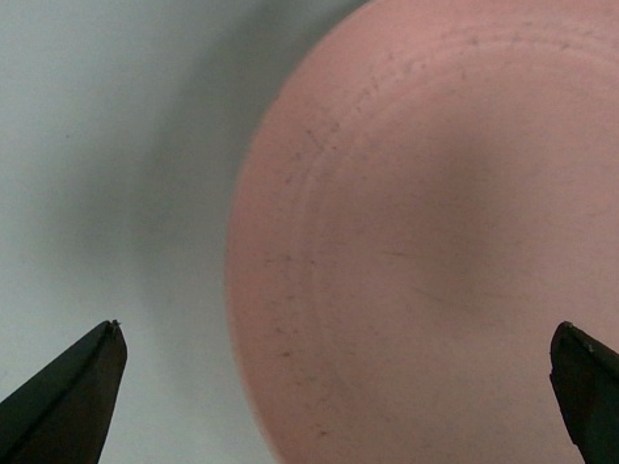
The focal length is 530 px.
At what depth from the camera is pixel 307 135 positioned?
193 millimetres

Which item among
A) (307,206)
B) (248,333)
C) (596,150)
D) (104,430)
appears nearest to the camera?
(104,430)

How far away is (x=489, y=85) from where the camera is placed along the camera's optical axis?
214 mm

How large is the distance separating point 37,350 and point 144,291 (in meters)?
0.046

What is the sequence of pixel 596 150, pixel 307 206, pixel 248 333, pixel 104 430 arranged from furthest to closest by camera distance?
pixel 596 150 → pixel 307 206 → pixel 248 333 → pixel 104 430

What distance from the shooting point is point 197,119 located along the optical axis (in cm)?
20.9

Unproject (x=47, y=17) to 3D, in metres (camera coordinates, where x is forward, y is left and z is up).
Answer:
(0.209, 0.110, 0.090)

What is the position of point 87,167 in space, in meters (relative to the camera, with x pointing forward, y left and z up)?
(0.204, 0.089, 0.026)

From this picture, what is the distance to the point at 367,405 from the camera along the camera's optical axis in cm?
19.4

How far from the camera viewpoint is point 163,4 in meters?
0.213

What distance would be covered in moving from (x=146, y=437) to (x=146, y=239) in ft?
0.245

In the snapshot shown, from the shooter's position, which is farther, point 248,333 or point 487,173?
point 487,173

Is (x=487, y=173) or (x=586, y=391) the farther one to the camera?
(x=487, y=173)

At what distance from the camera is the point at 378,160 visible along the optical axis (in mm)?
206

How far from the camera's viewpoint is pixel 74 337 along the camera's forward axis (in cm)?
19.7

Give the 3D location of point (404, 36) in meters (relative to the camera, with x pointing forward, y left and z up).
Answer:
(0.199, -0.036, 0.075)

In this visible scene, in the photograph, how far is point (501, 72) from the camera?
214 mm

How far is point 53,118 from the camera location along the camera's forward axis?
0.205m

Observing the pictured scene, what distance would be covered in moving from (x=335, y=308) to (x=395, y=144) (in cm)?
6.8

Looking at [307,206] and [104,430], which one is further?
[307,206]

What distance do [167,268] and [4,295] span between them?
0.209ft

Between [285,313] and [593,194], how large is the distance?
134 millimetres

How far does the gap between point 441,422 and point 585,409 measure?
11.3 centimetres
